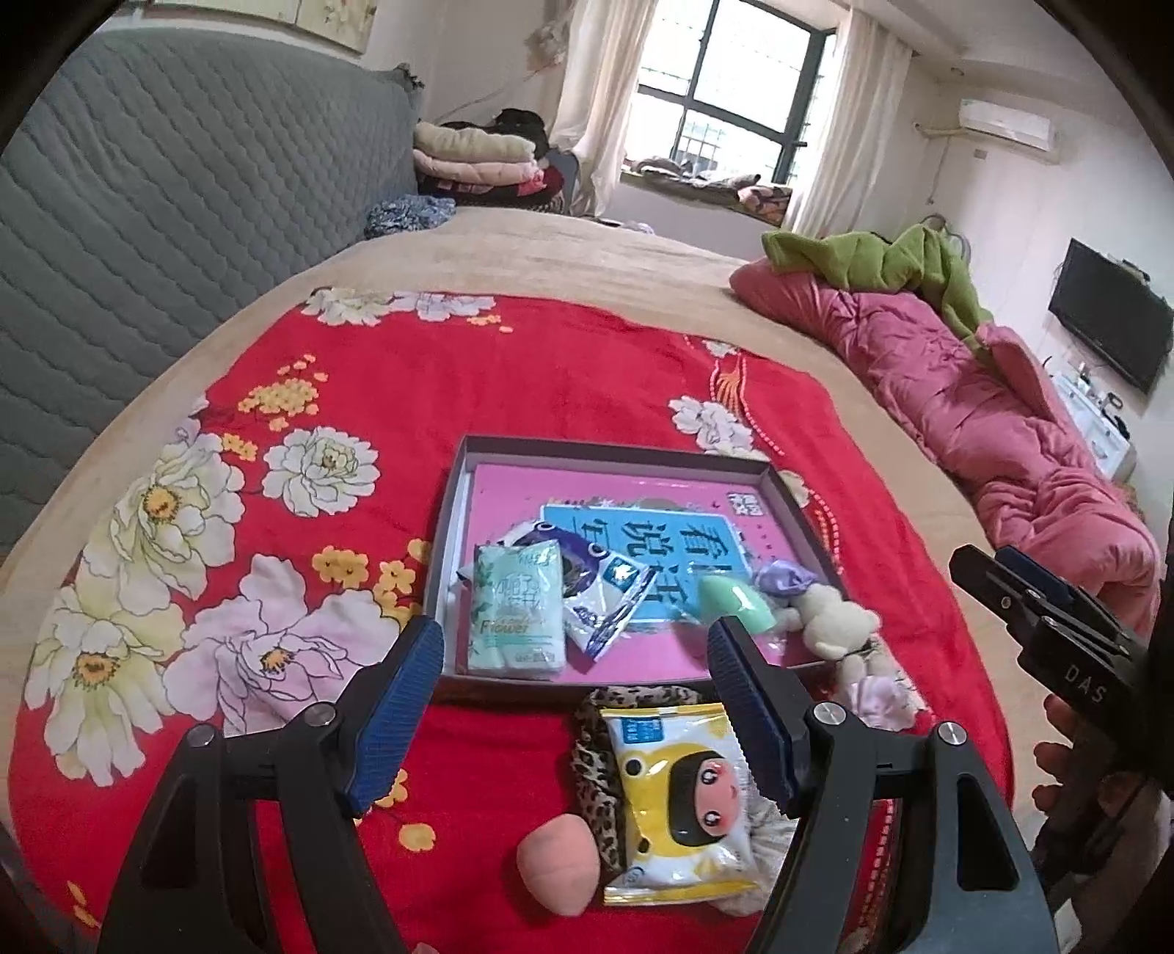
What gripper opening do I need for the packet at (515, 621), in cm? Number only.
5.0
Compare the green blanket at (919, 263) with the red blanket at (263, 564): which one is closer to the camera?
red blanket
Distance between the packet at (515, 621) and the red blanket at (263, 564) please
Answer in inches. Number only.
7.5
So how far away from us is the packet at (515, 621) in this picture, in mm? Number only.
238
